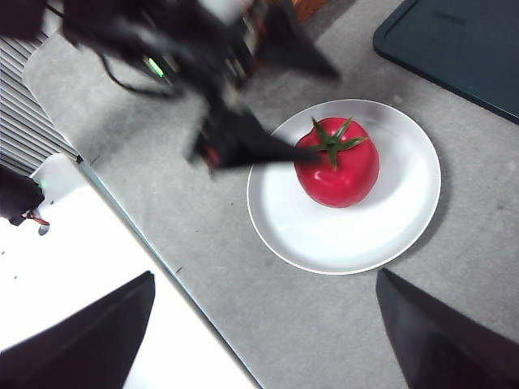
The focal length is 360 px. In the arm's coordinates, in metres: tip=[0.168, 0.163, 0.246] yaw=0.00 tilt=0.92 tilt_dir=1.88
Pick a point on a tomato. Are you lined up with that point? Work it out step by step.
Tomato: at (337, 181)
Spot straight below the gripper: (363, 346)
Gap right in the picture ≈ 0.002 m
Gap up in the picture ≈ 0.126 m
Picture right, in the arm's axes = (cos(yaw), sin(yaw)) = (cos(0.00), sin(0.00)) = (1.000, 0.000)
Picture up, in the arm's axes = (-sin(yaw), cos(yaw)) = (0.000, 1.000)
Move = gap right × picture right + gap up × picture up = 0.002 × (1.000, 0.000) + 0.126 × (0.000, 1.000) = (0.002, 0.126) m
New position = tip + move = (0.168, 0.163) + (0.002, 0.126) = (0.170, 0.289) m
Length of the move = √(0.002² + 0.126²) = 0.126 m
Lined up (within 0.02 m)? 0.126 ≥ 0.02, so no
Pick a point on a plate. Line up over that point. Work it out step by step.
Plate: at (318, 238)
Spot straight below the gripper: (363, 346)
Gap right in the picture ≈ -0.030 m
Gap up in the picture ≈ 0.096 m
Picture right, in the arm's axes = (cos(yaw), sin(yaw)) = (cos(0.00), sin(0.00)) = (1.000, 0.000)
Picture up, in the arm's axes = (-sin(yaw), cos(yaw)) = (0.000, 1.000)
Move = gap right × picture right + gap up × picture up = -0.030 × (1.000, 0.000) + 0.096 × (0.000, 1.000) = (-0.030, 0.096) m
New position = tip + move = (0.168, 0.163) + (-0.030, 0.096) = (0.138, 0.259) m
Length of the move = √((-0.030)² + 0.096²) = 0.101 m
Lined up already (within 0.02 m)? 0.101 ≥ 0.02, so no
